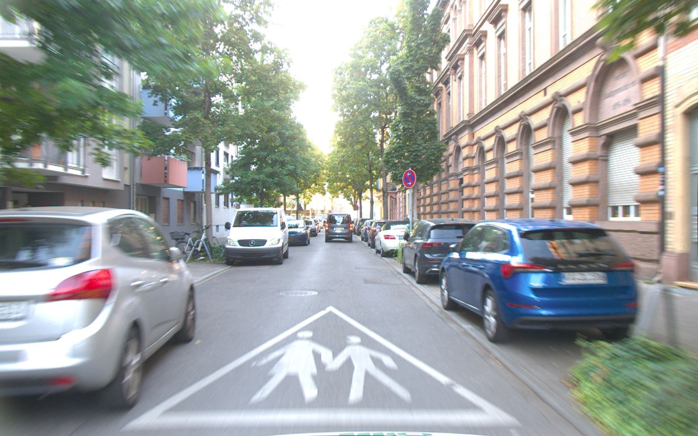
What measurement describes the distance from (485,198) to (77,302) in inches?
977

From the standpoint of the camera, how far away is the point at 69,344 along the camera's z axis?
4208 millimetres

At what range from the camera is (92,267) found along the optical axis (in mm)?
4413

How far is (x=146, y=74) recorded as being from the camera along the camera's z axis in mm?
6057

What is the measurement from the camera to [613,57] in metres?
5.61

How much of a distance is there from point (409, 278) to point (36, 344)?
1141 centimetres

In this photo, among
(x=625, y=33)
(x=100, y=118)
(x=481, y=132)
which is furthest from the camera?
(x=481, y=132)

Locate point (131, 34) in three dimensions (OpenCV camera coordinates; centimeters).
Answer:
(-236, -181, 619)

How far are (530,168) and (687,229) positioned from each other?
1003 cm

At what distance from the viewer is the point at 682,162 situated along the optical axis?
11.4 meters

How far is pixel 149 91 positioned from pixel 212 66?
66.6ft

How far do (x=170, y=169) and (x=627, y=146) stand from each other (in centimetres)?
1792

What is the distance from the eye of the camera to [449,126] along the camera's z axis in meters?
35.5

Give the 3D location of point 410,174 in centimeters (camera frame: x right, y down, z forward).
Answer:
(189, -130, 1975)

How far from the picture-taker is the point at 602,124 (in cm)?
1512

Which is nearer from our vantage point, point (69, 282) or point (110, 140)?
point (69, 282)

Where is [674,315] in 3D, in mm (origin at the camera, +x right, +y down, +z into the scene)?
(3007, 905, 5526)

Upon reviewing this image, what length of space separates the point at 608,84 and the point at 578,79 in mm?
1299

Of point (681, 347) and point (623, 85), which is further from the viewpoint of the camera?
point (623, 85)

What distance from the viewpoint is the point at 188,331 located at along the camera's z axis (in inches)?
280

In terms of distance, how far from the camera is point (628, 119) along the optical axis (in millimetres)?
13907

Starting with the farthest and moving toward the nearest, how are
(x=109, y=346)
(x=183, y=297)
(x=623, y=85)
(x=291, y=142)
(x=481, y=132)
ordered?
(x=291, y=142)
(x=481, y=132)
(x=623, y=85)
(x=183, y=297)
(x=109, y=346)

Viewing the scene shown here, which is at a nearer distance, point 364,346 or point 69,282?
point 69,282
